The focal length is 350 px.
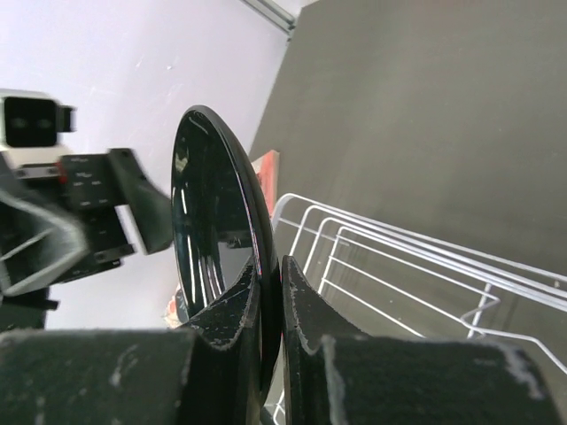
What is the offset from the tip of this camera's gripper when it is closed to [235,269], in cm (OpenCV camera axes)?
(-2.3, 1.0, 4.4)

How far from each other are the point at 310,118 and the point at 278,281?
0.53 meters

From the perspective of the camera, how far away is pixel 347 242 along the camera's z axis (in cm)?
46.3

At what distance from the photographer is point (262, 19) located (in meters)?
0.78

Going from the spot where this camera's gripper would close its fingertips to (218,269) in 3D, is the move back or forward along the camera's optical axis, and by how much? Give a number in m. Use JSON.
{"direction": "forward", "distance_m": 0.062}

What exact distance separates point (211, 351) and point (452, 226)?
0.37 meters

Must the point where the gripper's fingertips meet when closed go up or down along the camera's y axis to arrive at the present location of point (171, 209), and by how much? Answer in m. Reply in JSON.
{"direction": "up", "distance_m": 0.025}

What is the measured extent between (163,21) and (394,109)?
19.74 inches

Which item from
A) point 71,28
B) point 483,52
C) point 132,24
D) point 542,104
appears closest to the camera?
point 542,104

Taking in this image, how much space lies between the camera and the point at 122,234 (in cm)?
28.9

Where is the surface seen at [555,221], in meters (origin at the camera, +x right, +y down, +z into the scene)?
(0.230, 0.005, 0.290)

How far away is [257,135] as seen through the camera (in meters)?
0.74

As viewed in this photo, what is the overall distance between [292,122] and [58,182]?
0.44 meters

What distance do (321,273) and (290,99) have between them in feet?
1.19

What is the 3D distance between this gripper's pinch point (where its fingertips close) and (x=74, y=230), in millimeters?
122

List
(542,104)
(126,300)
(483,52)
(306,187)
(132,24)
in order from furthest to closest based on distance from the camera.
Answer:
(126,300)
(132,24)
(306,187)
(483,52)
(542,104)

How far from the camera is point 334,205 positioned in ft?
1.65

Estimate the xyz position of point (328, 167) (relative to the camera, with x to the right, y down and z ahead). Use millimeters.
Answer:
(69, -73, 534)

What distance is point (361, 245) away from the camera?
0.44 metres

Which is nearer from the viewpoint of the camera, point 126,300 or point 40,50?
point 40,50

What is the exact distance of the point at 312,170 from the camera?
561mm

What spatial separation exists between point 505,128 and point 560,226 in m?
0.11

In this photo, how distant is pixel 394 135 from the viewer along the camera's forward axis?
449mm

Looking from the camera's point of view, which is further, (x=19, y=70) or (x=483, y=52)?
(x=19, y=70)

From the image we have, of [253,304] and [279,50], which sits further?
[279,50]

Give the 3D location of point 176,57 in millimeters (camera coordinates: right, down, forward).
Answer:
(-218, -323, 706)

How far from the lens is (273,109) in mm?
715
